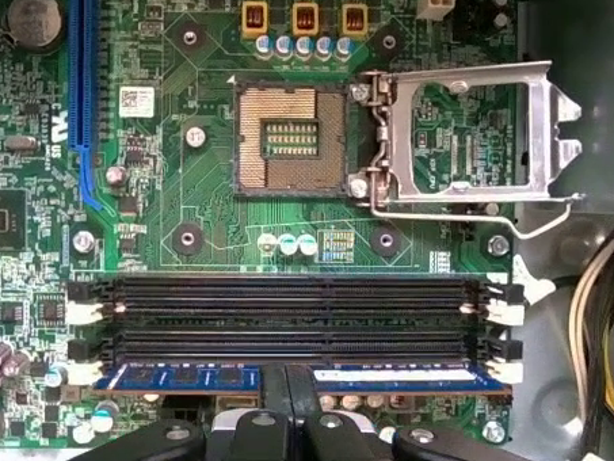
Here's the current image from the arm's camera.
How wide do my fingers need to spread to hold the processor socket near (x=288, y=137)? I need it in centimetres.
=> The physical width of the processor socket near (x=288, y=137) comes out to 3.9 cm.
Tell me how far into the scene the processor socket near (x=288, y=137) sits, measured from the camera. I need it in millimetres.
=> From the lens, the processor socket near (x=288, y=137) is about 202 mm away.
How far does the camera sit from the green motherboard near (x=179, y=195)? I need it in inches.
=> The green motherboard near (x=179, y=195) sits 8.0 in from the camera.
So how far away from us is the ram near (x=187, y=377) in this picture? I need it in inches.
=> The camera is separated from the ram near (x=187, y=377) by 7.4 in.
